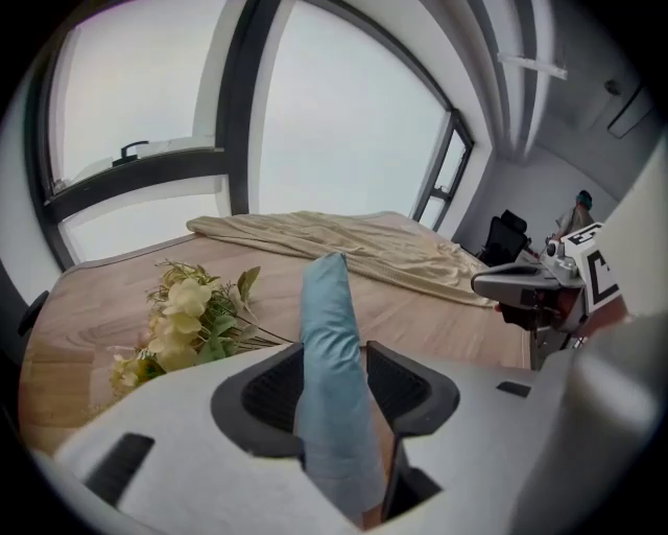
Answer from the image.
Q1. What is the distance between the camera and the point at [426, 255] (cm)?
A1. I'd estimate 42.5 cm.

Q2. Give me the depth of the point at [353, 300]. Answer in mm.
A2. That's 253 mm.

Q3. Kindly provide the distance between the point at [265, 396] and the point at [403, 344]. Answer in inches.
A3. About 7.6 in, straight-line.

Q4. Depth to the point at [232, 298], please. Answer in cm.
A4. Roughly 18.3 cm.

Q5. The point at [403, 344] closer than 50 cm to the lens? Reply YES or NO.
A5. YES

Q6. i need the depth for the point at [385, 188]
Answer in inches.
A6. Estimated at 45.2 in.

